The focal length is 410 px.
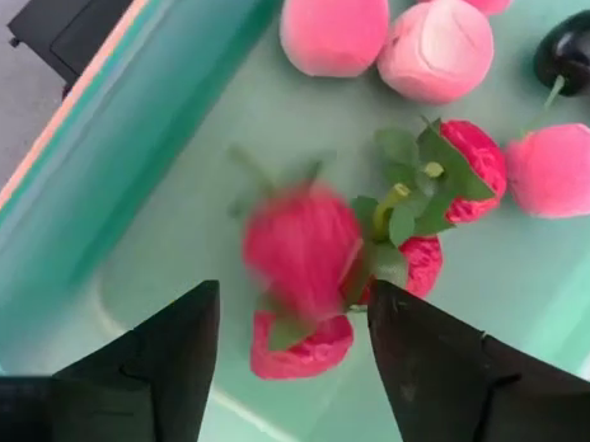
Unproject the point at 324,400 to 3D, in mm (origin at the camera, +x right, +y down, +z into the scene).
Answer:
(10, 63, 143)

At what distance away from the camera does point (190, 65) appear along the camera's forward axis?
0.111m

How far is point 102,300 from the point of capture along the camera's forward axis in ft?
0.427

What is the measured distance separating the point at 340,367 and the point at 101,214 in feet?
0.306

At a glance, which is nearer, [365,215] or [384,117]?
[365,215]

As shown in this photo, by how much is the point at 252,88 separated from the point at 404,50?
0.156 ft

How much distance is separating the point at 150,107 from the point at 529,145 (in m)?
0.114

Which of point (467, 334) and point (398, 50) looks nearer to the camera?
point (467, 334)

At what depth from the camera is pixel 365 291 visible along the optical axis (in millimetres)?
113

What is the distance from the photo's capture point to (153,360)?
63 mm

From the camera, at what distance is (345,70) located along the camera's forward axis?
124mm

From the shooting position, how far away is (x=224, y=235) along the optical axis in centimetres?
13.5

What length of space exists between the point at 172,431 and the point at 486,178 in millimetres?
103

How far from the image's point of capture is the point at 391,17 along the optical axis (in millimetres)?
140

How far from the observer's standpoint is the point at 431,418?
74mm

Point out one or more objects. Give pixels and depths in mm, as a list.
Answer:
- red strawberry [301, 249]: 107 mm

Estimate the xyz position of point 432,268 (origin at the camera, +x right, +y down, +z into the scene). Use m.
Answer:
(0.038, 0.013, 0.119)

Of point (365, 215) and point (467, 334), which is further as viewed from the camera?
point (365, 215)
